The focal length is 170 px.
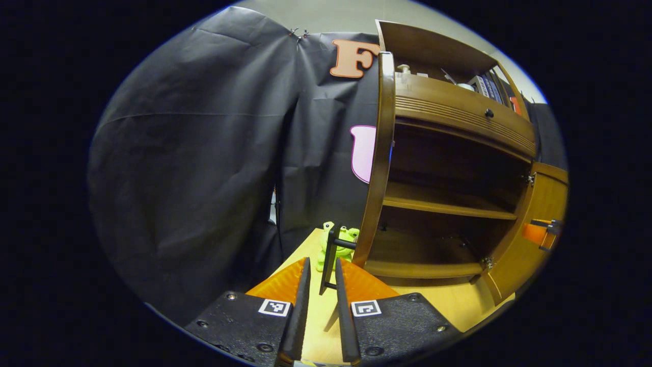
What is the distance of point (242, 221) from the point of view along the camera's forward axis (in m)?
0.51

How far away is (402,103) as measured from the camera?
28.5cm

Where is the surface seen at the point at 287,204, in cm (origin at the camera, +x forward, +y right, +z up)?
(71.4, -17.8, -10.0)

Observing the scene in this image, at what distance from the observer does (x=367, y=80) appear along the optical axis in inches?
25.21

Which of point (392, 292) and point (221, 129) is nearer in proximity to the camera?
point (392, 292)

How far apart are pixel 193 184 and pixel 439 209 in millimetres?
628

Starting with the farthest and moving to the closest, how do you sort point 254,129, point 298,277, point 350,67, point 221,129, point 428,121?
point 350,67
point 254,129
point 221,129
point 428,121
point 298,277

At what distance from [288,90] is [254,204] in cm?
52.5

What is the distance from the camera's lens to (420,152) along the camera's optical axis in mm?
579

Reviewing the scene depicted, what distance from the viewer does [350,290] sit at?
8.1cm

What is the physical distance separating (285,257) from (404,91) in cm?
96.8

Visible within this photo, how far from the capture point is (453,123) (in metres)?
0.25

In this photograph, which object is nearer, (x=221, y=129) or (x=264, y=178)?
(x=221, y=129)

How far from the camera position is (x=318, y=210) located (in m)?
0.86

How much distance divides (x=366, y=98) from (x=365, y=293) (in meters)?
0.82

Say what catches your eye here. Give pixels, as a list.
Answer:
- bench (316, 326)
- slim black bar handle (331, 254)

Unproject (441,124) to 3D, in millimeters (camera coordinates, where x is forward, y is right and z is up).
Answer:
(268, 252, 150)

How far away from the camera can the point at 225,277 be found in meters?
0.45
